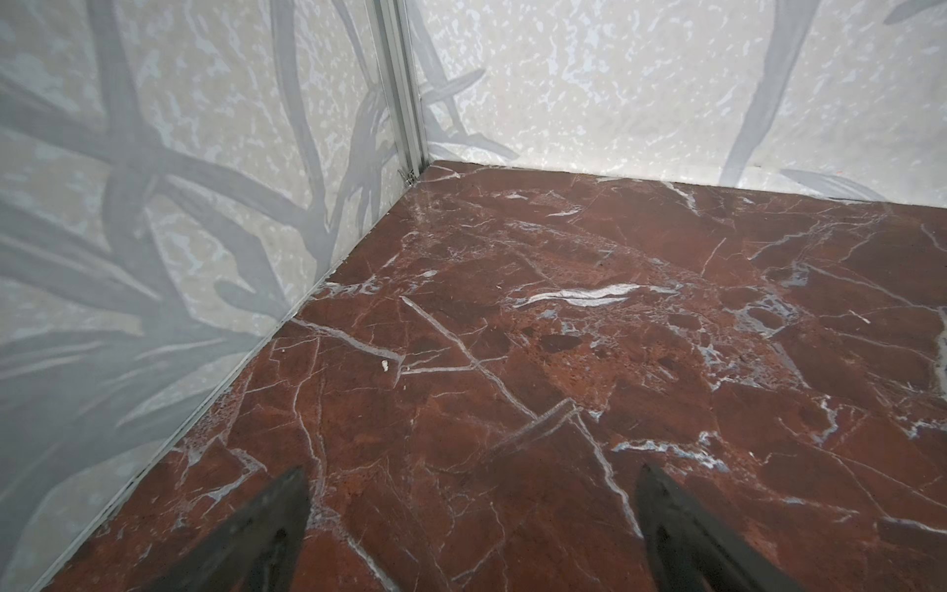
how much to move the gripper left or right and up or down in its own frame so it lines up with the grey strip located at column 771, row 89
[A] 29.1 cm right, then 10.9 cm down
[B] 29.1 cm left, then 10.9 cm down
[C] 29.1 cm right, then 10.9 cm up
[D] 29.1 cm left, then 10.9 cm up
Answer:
C
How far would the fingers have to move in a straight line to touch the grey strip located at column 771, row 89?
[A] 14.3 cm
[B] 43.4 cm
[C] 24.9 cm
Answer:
B
